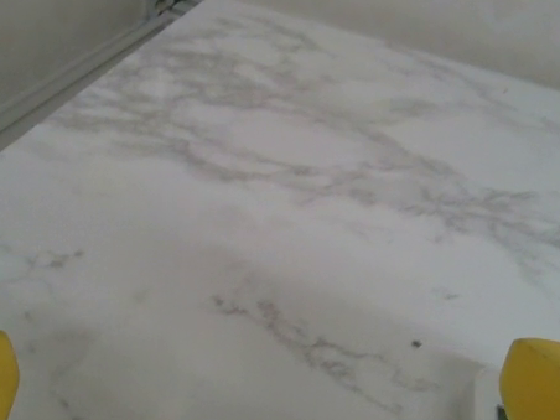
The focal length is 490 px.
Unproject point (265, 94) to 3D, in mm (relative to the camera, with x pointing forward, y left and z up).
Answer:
(341, 10, 81)

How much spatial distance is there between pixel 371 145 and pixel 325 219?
0.270ft

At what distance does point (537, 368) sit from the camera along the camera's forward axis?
0.284 feet

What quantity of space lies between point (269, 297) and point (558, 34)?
367 millimetres

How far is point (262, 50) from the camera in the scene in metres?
0.391

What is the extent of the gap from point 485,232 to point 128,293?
191 mm

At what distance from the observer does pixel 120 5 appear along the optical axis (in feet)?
1.428

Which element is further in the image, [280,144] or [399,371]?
[280,144]

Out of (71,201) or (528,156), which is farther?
(528,156)

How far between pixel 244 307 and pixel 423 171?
0.156m

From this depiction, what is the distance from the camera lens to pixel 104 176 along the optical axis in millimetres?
251

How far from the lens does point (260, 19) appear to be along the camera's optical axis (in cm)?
43.8

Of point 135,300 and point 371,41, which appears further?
point 371,41

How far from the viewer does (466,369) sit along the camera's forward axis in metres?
0.204

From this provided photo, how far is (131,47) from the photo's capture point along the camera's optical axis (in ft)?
1.252

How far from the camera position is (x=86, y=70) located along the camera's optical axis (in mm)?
340

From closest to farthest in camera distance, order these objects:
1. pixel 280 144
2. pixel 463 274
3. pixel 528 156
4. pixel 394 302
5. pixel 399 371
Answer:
1. pixel 399 371
2. pixel 394 302
3. pixel 463 274
4. pixel 280 144
5. pixel 528 156

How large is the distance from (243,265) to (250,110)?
0.438 ft

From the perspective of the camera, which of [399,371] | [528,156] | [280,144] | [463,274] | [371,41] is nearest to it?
[399,371]

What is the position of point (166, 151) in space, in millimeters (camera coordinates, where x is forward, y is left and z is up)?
(275, 65, 33)

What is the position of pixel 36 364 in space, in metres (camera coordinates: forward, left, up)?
(0.172, 0.089, -0.057)

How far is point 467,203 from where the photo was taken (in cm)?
28.8

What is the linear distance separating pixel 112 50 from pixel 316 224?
0.767 feet
